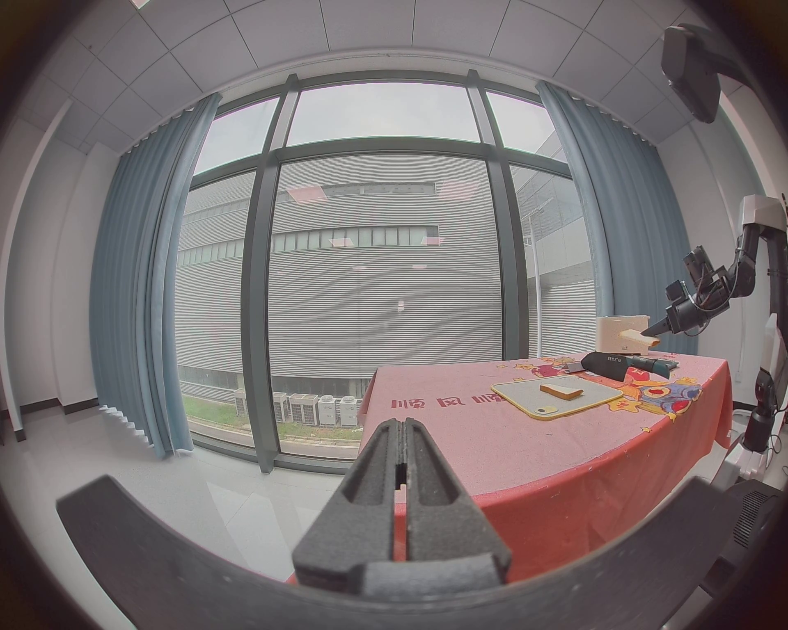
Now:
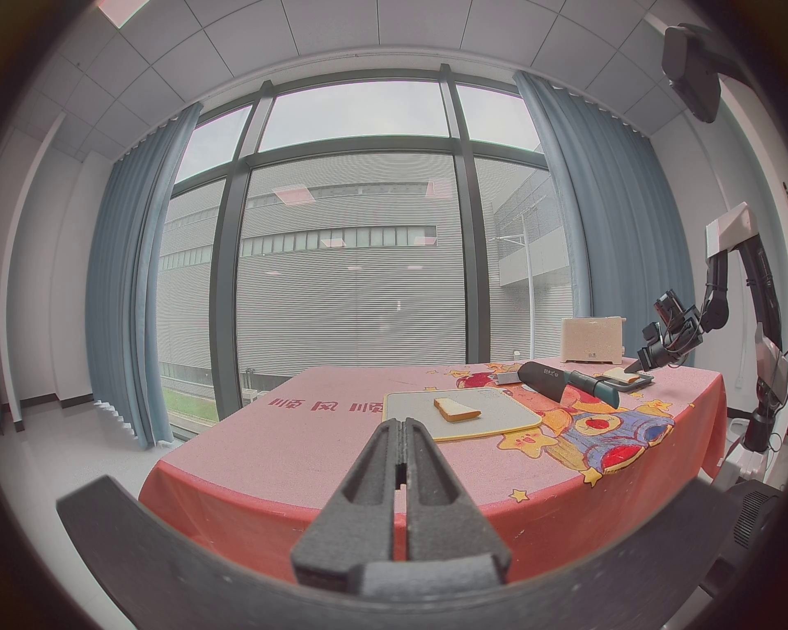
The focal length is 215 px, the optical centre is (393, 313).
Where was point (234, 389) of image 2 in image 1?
[266, 392]
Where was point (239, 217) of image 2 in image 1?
[270, 212]
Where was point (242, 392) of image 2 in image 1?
[273, 396]
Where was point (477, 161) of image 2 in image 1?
[507, 167]
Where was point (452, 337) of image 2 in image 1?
[490, 334]
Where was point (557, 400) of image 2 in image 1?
[620, 380]
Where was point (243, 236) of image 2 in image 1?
[274, 232]
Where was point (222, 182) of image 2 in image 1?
[245, 176]
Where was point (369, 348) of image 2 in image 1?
[413, 347]
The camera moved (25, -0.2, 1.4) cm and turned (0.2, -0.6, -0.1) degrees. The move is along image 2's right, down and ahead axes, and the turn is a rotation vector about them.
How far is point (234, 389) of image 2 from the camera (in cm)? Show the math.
In image 1: (266, 392)
Lens distortion: too large to triangulate
Depth by eye ≈ 109.9 cm
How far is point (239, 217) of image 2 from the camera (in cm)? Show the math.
In image 1: (270, 212)
Lens distortion: too large to triangulate
Depth by eye ≈ 114.9 cm
